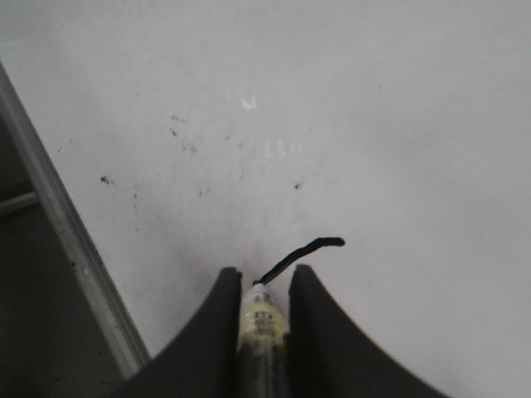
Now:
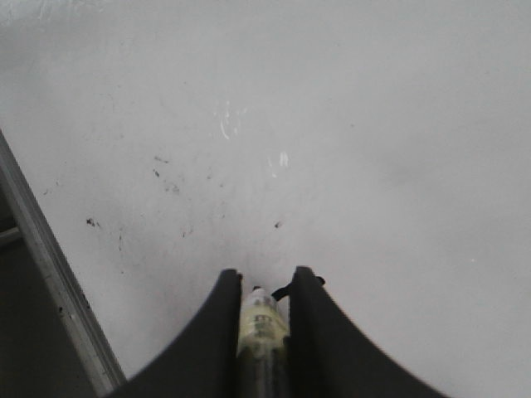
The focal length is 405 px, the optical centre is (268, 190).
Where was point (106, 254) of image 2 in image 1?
[120, 211]
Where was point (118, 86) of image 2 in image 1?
[136, 44]
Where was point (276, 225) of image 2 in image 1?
[295, 186]
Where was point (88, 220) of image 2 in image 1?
[102, 178]
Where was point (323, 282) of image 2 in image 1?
[341, 242]
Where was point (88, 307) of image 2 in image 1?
[101, 262]
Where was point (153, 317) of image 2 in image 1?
[167, 273]
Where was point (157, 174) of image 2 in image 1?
[174, 134]
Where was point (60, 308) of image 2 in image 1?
[72, 263]
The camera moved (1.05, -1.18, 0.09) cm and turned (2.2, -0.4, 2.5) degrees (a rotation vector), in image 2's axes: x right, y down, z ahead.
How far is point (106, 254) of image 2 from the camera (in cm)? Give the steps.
Same point in image 1: (120, 211)
Lens distortion: small
With the camera's turn undone = (120, 211) rotated by (-2.2, 0.4, -2.5) degrees = (124, 233)
Parallax in y = 233 − 254 = -21 px
Pixels from centre = 233 − 190 = 43 px
Depth = (focal length × move down − pixels from centre × move ahead) ÷ parallax = (405 × (-1.18) − 43 × 0.09) ÷ (-21) = (-477.9 − 3.87) ÷ (-21) = -481.77 ÷ (-21) = 22.9 cm
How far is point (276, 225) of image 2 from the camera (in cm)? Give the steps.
Same point in image 1: (295, 186)
Lens distortion: small
With the camera's turn undone = (295, 186) rotated by (-2.2, 0.4, -2.5) degrees = (298, 200)
Parallax in y = 200 − 225 = -25 px
Pixels from centre = 200 − 190 = 10 px
Depth = (focal length × move down − pixels from centre × move ahead) ÷ parallax = (405 × (-1.18) − 10 × 0.09) ÷ (-25) = (-477.9 − 0.9) ÷ (-25) = -478.8 ÷ (-25) = 19.2 cm
